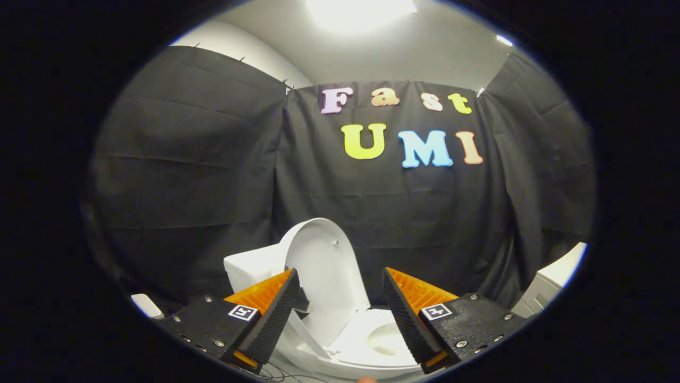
Query: How far is the toilet lid @ column 323, row 266 away from pixel column 354, row 236? I need it in millimeters. Roughly is fine.
Result: Estimated: 629 millimeters.
Query: Of the toilet lid @ column 323, row 266 and pixel column 291, row 162, is the latter farther from the camera?
Result: Yes
Query: Please compute the straight-line distance between pixel column 414, row 121 and pixel column 288, row 143. I need it in millimeters. Roughly is fine.
Result: Close to 1000 millimeters.
